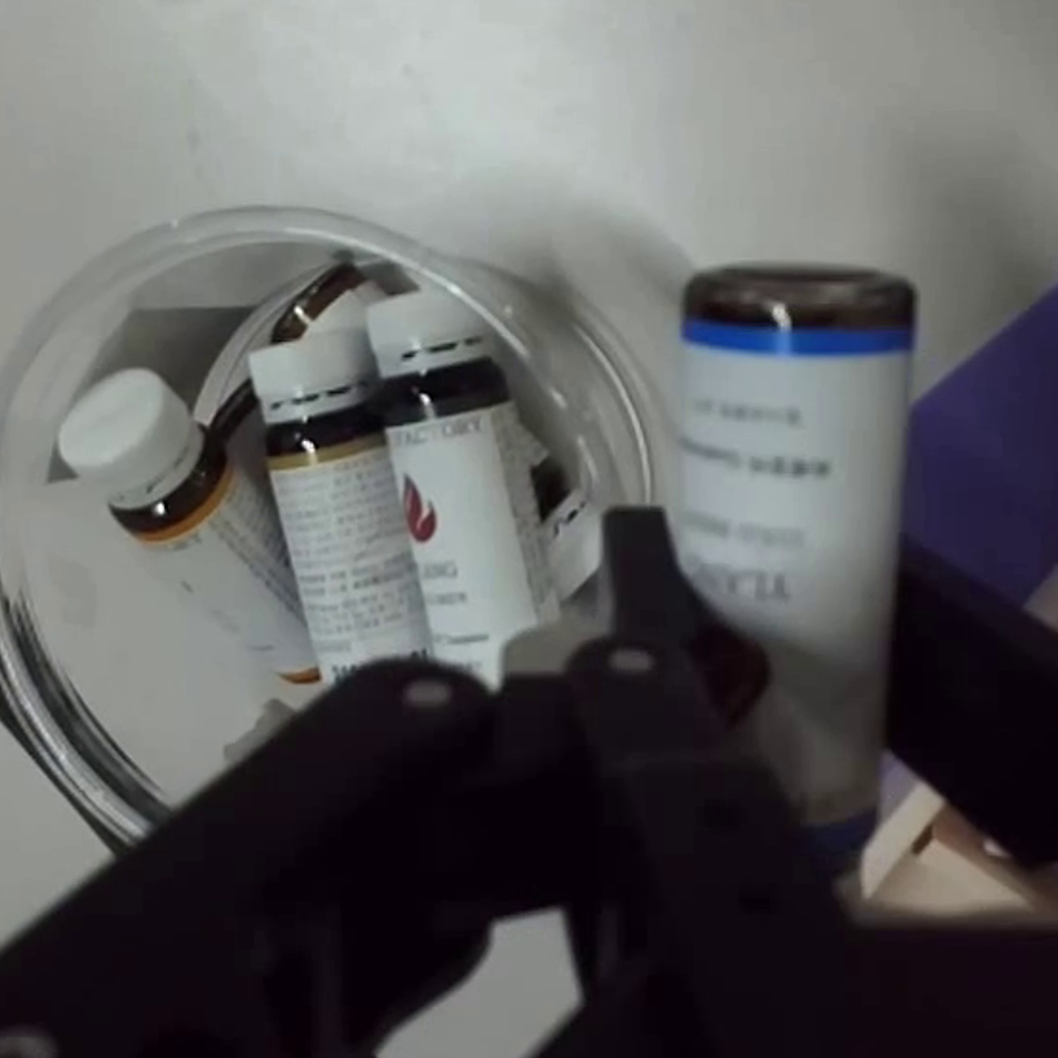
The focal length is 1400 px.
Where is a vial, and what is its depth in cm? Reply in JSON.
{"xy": [793, 329], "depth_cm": 13.6}
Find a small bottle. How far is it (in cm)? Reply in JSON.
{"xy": [327, 457], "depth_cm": 25.1}
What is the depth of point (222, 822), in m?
0.103
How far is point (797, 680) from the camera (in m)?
0.143
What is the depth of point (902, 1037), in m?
0.076
